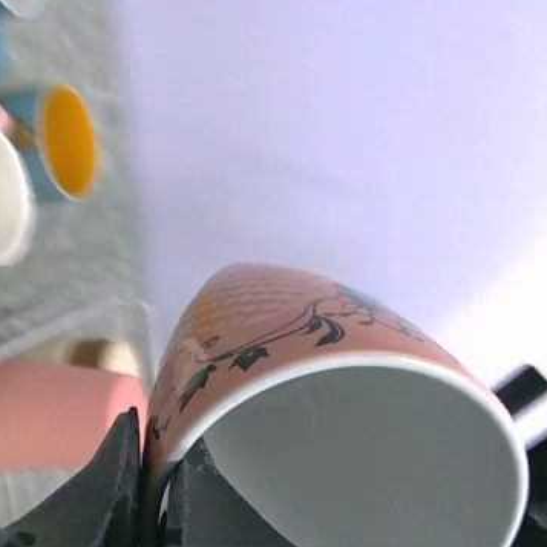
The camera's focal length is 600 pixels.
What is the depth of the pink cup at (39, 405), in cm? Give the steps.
Physical size ~ 7.2 cm
Edges: (39, 360), (39, 469)
Size in pixels = 469 - 360 = 109 px
Depth = focal length * physical size / size in pixels = 600 * 7.2 / 109 = 39.6 cm
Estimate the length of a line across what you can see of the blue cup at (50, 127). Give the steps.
Physical size ~ 8.2 cm
Edges: (37, 87), (75, 199)
Size in pixels = sqrt((75 - 37)**2 + (199 - 87)**2) = 118 px
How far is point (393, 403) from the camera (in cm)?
15.7
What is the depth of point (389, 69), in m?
0.718
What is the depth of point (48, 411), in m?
0.386
